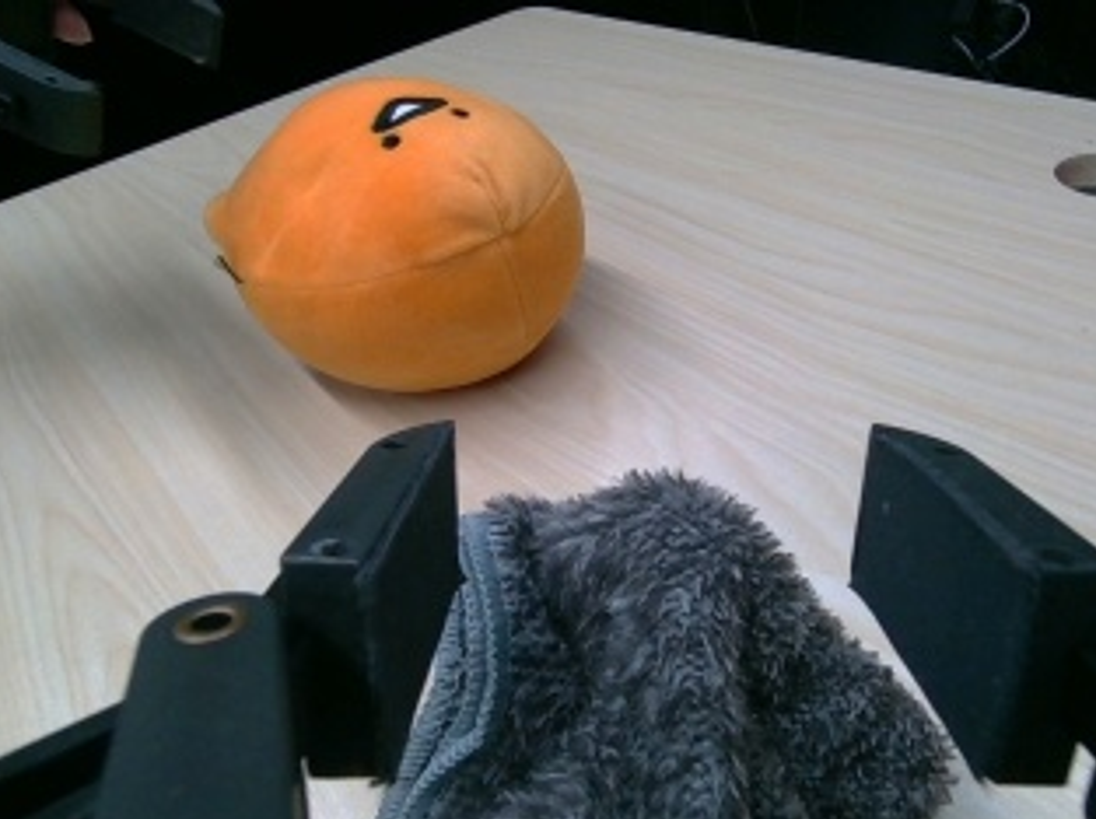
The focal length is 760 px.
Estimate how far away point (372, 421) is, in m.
0.287
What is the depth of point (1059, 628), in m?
0.070
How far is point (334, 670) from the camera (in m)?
0.071
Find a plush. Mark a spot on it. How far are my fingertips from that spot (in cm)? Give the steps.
Where the fingertips would meet: at (643, 478), depth ≈ 11.2 cm
Plush: at (397, 218), depth ≈ 23.4 cm
Ahead = object depth − fingertip depth = 23.4 − 11.2 = 12.2 cm
Right of the fingertips ≈ -6.6 cm
Down from the fingertips ≈ -7.1 cm
Straight-line distance = √(ahead² + right² + down²) = √(12.2² + (-6.6)² + (-7.1)²) = 15.6 cm
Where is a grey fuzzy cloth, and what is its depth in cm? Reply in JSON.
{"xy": [712, 666], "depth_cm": 11.1}
